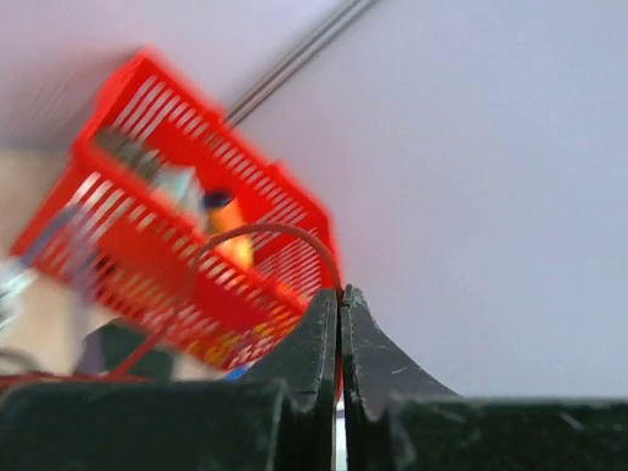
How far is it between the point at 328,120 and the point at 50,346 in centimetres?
62.1

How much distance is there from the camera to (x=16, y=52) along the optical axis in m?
0.625

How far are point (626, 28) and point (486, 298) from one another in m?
0.494

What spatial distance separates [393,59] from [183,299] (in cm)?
58.0

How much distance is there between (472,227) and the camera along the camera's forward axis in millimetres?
849

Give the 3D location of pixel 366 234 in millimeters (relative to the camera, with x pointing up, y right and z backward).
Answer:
(1, 103, -940)

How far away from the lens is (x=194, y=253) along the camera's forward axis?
2.043 feet

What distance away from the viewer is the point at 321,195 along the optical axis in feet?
3.204

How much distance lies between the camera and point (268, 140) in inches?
40.29

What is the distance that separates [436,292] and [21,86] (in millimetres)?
735

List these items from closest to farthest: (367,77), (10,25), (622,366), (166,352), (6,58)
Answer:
(166,352), (10,25), (6,58), (622,366), (367,77)

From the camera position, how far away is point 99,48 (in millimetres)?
694

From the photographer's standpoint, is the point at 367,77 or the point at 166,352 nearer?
the point at 166,352

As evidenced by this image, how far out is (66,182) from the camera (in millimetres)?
558

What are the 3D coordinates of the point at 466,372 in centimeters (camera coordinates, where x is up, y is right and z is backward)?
(-25.3, 28.3, -87.1)

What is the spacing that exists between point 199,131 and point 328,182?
274 millimetres

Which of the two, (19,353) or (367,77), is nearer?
(19,353)

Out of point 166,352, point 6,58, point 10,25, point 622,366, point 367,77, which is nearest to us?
point 166,352

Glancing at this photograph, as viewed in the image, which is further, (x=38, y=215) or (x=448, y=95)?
(x=448, y=95)

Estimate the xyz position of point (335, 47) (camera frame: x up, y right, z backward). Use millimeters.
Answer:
(372, 43, -944)

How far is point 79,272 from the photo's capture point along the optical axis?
66.2 cm

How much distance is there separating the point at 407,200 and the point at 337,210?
144 mm

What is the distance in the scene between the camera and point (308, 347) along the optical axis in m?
0.096
